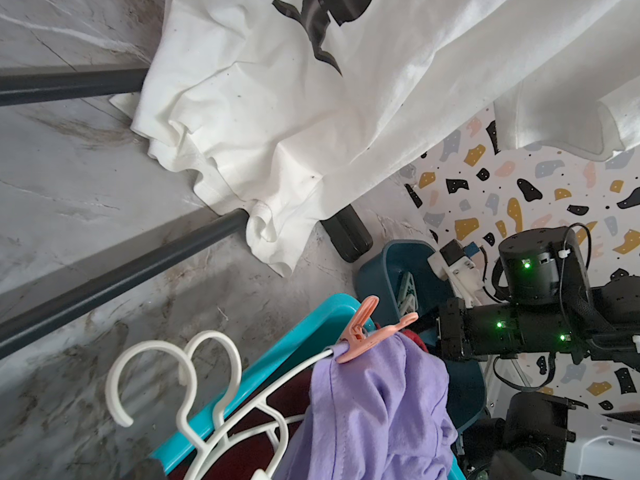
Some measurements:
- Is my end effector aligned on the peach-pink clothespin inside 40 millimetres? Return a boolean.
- False
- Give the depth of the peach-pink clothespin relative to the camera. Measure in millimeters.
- In camera coordinates, the peach-pink clothespin has a depth of 268 millimetres.
